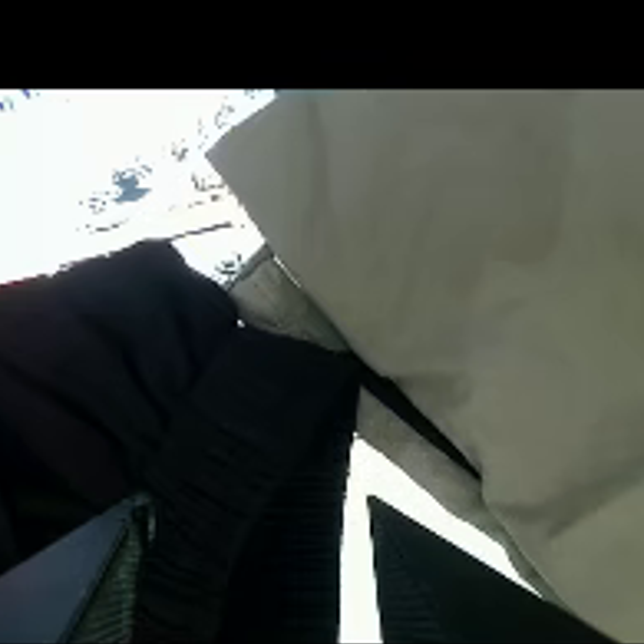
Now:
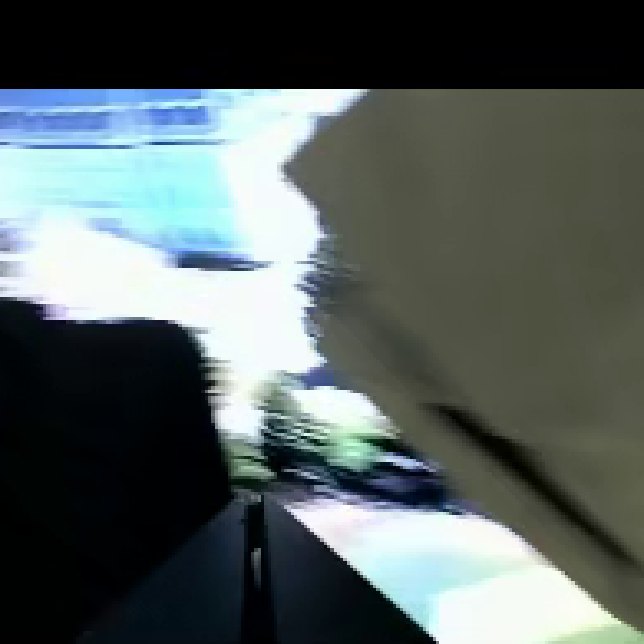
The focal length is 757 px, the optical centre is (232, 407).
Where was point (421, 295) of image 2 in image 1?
[316, 256]
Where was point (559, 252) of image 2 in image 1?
[424, 224]
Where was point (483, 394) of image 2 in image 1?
[367, 338]
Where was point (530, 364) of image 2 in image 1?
[403, 313]
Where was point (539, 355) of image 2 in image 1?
[410, 306]
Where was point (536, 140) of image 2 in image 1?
[404, 135]
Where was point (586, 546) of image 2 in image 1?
[449, 462]
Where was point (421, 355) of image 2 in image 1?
[316, 306]
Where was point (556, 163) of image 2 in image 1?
[420, 153]
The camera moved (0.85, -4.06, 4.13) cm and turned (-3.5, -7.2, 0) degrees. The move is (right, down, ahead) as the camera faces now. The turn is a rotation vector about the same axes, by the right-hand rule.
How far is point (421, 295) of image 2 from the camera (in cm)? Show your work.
In image 1: (316, 256)
Lens distortion: small
Corrected for the turn = (316, 256) rotated by (3.5, 7.2, 0) degrees = (416, 203)
Parallax in y = 203 − 295 = -92 px
Pixels from centre = 203 − 407 = -204 px
Depth = (focal length × move down − pixels from centre × move ahead) / parallax = (757 × (-4.06) − (-204) × 4.13) / (-92) = (-3073.42 − (-842.52)) / (-92) = -2230.9 / (-92) = 24.2 cm
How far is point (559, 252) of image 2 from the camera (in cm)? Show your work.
In image 1: (424, 224)
Lens distortion: small
Corrected for the turn = (424, 224) rotated by (3.5, 7.2, 0) degrees = (534, 165)
Parallax in y = 165 − 252 = -87 px
Pixels from centre = 165 − 407 = -242 px
Depth = (focal length × move down − pixels from centre × move ahead) / parallax = (757 × (-4.06) − (-242) × 4.13) / (-87) = (-3073.42 − (-999.46)) / (-87) = -2073.96 / (-87) = 23.8 cm
